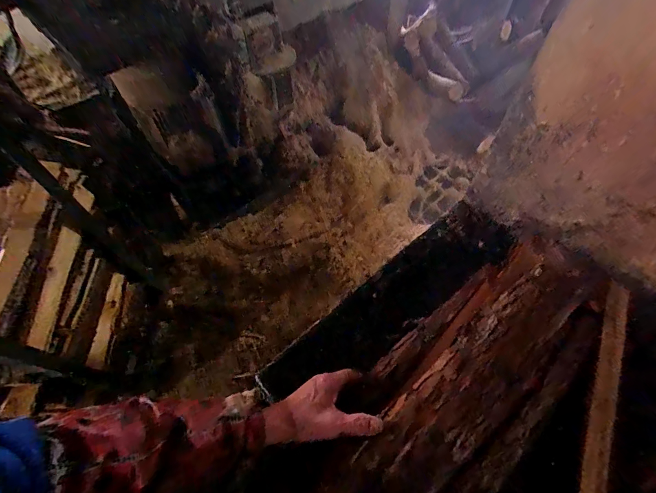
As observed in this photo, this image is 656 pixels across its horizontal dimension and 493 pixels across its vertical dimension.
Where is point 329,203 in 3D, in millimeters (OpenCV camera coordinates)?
(8, -229, 1723)

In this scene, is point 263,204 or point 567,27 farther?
point 263,204

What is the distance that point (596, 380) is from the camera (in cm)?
44.6

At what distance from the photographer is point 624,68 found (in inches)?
15.35

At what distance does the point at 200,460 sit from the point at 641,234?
0.640 m

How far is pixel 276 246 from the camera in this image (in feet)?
5.128

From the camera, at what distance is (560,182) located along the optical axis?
1.673ft

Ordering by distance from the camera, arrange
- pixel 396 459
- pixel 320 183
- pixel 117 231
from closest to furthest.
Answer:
pixel 396 459 < pixel 117 231 < pixel 320 183

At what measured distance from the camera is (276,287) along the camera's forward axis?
1525 millimetres

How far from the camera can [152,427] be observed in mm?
332

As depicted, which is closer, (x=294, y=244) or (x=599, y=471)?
(x=599, y=471)

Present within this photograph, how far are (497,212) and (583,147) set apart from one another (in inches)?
7.38

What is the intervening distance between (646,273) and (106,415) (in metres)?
0.727

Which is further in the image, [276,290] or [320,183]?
[320,183]

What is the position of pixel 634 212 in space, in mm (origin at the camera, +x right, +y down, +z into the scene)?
(424, -48, 452)

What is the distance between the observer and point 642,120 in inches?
15.97

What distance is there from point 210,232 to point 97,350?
64.9 cm

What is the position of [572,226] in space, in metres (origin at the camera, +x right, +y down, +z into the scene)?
(0.399, -0.033, 0.533)

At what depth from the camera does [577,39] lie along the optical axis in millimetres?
395

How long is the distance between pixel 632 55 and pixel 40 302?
3.874ft

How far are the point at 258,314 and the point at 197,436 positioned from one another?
3.749ft

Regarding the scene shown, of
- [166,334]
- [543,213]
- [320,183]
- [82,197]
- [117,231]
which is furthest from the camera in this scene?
[320,183]

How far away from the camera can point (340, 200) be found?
1.861 metres
